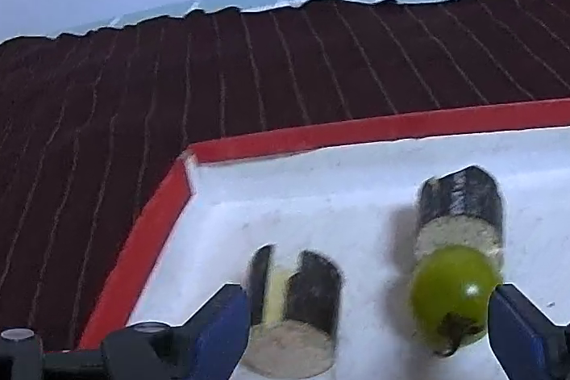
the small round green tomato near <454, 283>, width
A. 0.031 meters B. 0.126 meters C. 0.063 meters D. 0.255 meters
A

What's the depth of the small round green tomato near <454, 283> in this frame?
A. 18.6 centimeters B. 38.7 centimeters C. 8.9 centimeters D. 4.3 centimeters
A

